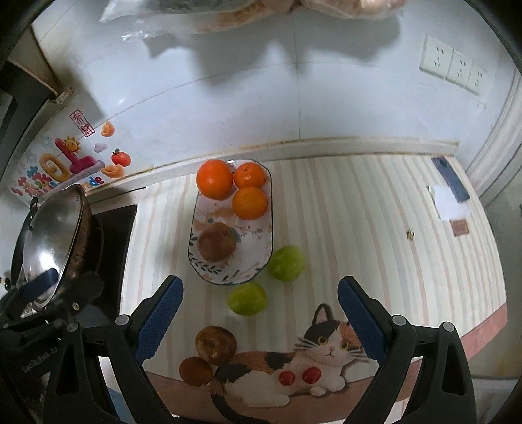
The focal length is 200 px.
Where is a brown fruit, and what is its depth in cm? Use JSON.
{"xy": [216, 241], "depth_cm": 32.0}
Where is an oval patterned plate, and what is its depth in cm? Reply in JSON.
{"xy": [264, 258], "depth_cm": 33.3}
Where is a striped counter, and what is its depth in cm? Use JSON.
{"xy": [359, 228], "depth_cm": 35.3}
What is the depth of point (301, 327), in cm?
29.1
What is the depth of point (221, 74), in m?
0.272
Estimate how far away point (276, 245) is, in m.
0.364
